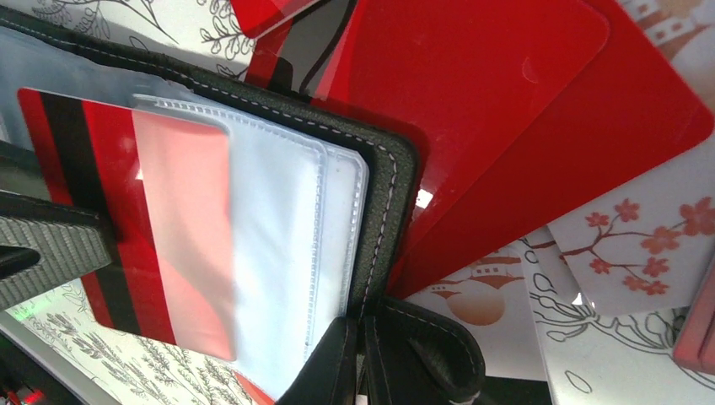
shift to point the fingers at the red card @ (626, 118) (millimetres; count left and down as positive):
(-39, -60)
